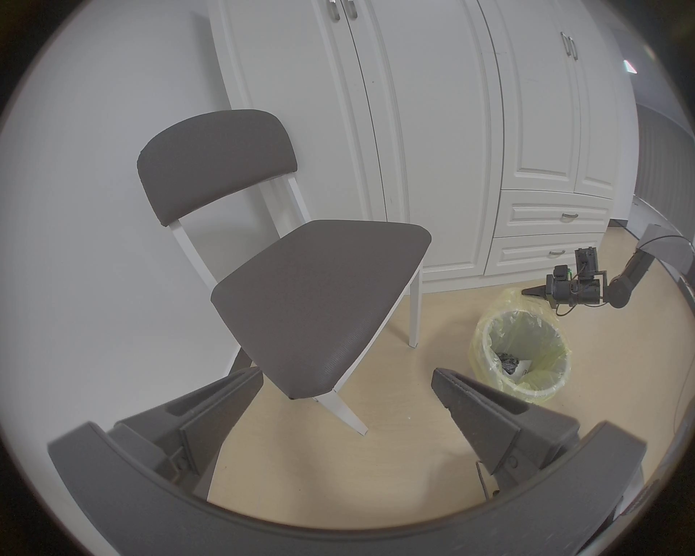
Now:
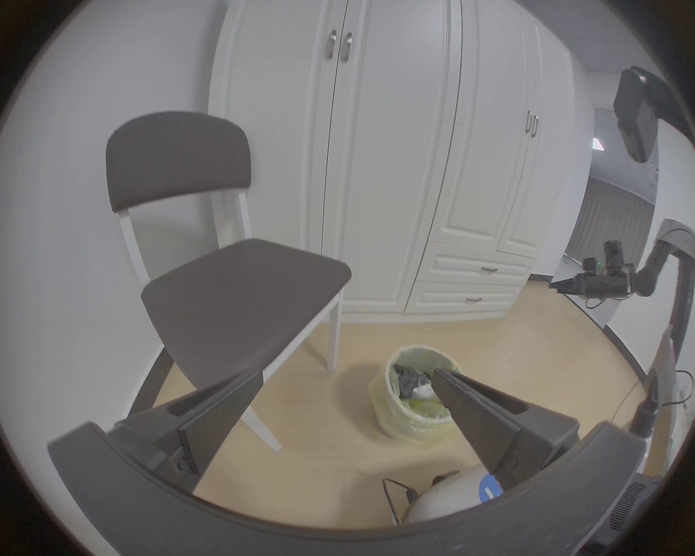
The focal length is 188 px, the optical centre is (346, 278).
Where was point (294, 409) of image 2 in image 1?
[378, 389]
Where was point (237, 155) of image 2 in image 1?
[275, 139]
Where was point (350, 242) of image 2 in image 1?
[417, 204]
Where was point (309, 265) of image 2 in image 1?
[382, 235]
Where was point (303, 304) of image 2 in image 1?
[388, 278]
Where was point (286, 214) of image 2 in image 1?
[342, 188]
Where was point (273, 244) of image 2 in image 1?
[336, 222]
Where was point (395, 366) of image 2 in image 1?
[490, 335]
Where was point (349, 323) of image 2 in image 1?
[429, 293]
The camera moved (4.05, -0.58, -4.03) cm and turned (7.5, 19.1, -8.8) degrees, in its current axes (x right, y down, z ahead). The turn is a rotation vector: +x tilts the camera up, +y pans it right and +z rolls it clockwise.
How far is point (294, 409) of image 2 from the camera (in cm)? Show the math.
Match in image 1: (378, 389)
Lens distortion: too large to triangulate
Depth by eye ≈ 52.2 cm
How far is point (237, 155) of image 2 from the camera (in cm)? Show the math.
Match in image 1: (275, 139)
Lens distortion: too large to triangulate
Depth by eye ≈ 42.5 cm
